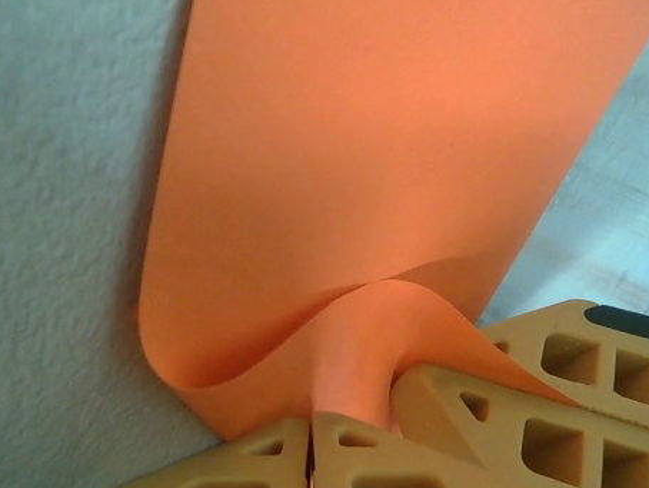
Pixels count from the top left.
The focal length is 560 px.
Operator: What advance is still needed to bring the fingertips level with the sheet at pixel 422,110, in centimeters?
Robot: 0.6 cm
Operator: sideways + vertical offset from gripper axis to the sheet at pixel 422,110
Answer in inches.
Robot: right by 0.6 in; up by 2.1 in
